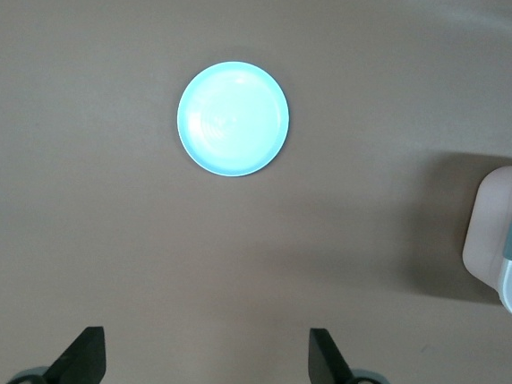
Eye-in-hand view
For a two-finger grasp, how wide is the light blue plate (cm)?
18.5 centimeters
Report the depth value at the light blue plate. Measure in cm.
58.5 centimeters
